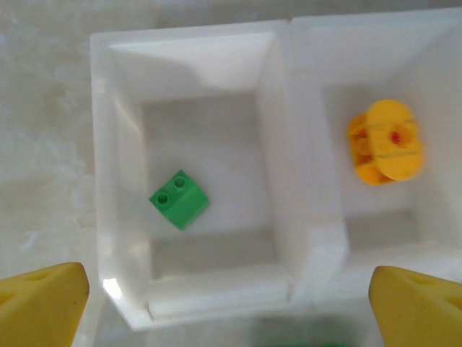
**Question:** Say whether the translucent white three-compartment plastic tray located at x=246, y=106 is less than 30 cm from the pincer tips.
**Answer:** Yes.

